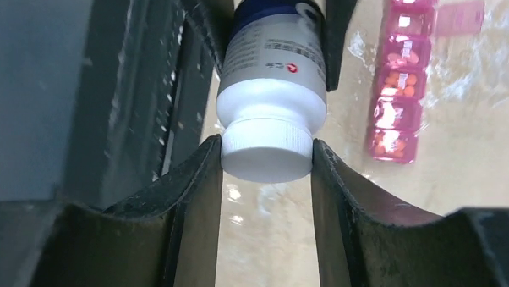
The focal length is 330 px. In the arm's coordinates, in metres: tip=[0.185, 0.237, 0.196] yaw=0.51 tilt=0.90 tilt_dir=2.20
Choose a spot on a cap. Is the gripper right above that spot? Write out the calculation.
Cap: at (266, 161)
Going straight down, the gripper lands at: (296, 126)
Gap right in the image ≈ 0.002 m
Gap up in the image ≈ -0.005 m
Image right, in the arm's axes = (cos(yaw), sin(yaw)) = (cos(0.51), sin(0.51)) = (0.873, 0.488)
Image up, in the arm's axes = (-sin(yaw), cos(yaw)) = (-0.488, 0.873)
Move = gap right × image right + gap up × image up = 0.002 × (0.873, 0.488) + (-0.005) × (-0.488, 0.873) = (0.004, -0.003) m
New position = tip + move = (0.185, 0.237) + (0.004, -0.003) = (0.189, 0.234) m
Length of the move = √(0.004² + (-0.003)²) = 0.005 m
Lined up (within 0.02 m)? 0.005 < 0.02, so yes
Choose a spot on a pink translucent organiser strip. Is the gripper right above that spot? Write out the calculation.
Pink translucent organiser strip: at (404, 59)
Going straight down, the gripper lands at: (296, 126)
Gap right in the image ≈ 0.097 m
Gap up in the image ≈ 0.061 m
Image right, in the arm's axes = (cos(yaw), sin(yaw)) = (cos(0.51), sin(0.51)) = (0.873, 0.488)
Image up, in the arm's axes = (-sin(yaw), cos(yaw)) = (-0.488, 0.873)
Move = gap right × image right + gap up × image up = 0.097 × (0.873, 0.488) + 0.061 × (-0.488, 0.873) = (0.055, 0.101) m
New position = tip + move = (0.185, 0.237) + (0.055, 0.101) = (0.240, 0.338) m
Length of the move = √(0.055² + 0.101²) = 0.115 m
Lined up (within 0.02 m)? 0.115 ≥ 0.02, so no
